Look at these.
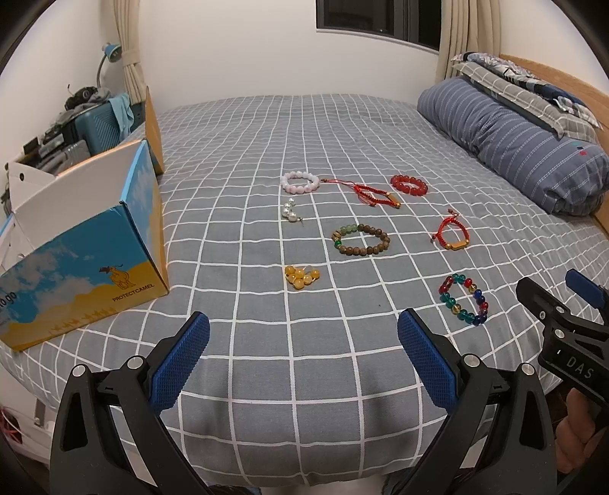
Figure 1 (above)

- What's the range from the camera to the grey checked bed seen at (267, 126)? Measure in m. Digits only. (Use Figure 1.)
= 0.742
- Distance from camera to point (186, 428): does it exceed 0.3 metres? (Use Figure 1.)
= nope
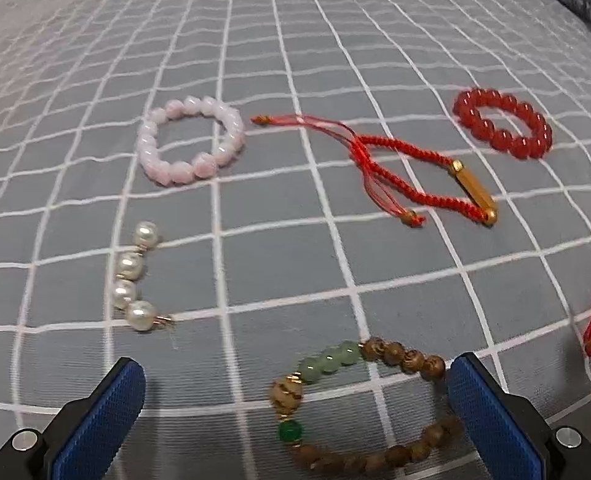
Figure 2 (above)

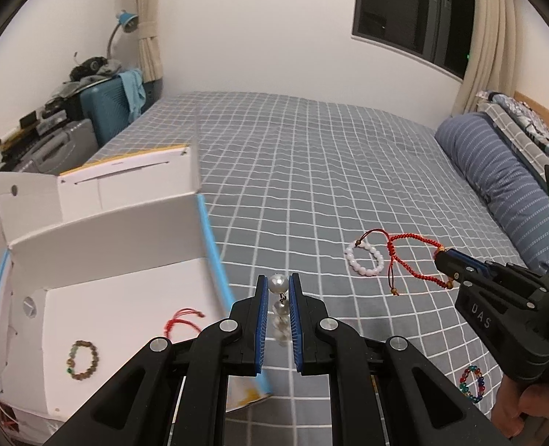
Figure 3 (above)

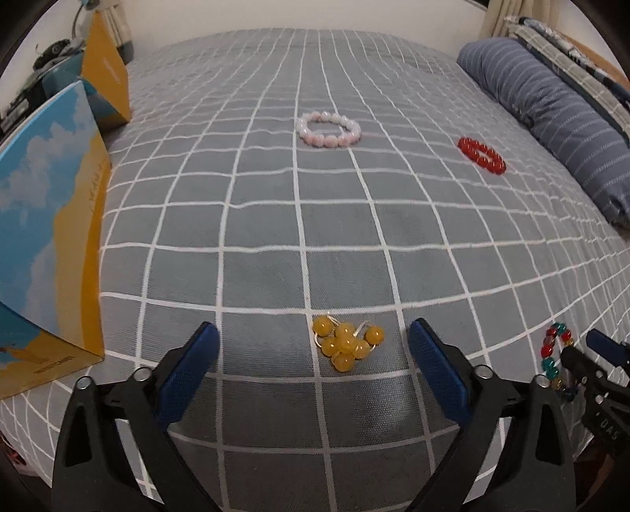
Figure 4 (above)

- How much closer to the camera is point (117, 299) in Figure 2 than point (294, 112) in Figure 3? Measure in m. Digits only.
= 0.741
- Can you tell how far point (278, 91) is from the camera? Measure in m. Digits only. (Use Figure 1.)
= 1.011
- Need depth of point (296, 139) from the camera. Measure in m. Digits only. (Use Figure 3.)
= 0.730
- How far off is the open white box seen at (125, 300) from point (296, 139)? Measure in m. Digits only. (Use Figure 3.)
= 0.680
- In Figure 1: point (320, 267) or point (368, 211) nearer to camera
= point (320, 267)
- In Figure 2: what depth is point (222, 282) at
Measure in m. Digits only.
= 0.148
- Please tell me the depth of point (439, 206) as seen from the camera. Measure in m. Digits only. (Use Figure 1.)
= 0.340
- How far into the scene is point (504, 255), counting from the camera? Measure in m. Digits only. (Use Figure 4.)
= 0.146
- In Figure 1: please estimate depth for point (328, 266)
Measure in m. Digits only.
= 0.250
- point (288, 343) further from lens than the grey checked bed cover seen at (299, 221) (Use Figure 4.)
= nope
